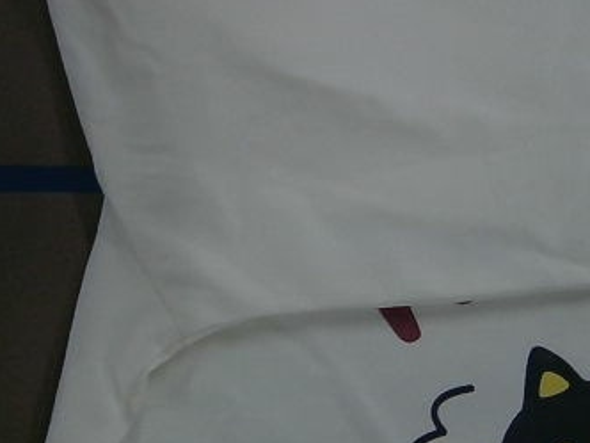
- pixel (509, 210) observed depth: 32.5 cm
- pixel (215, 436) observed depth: 30.0 cm
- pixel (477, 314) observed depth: 32.0 cm
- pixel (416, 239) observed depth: 31.8 cm
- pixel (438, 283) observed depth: 31.8 cm
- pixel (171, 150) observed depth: 31.1 cm
